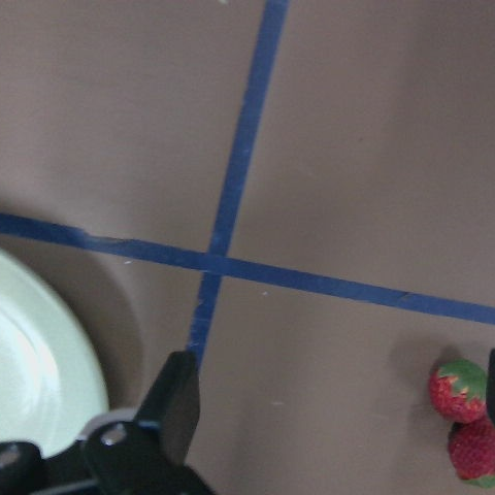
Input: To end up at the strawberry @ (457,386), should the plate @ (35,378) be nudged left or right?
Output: right
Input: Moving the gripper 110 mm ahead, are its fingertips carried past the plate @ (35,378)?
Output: yes
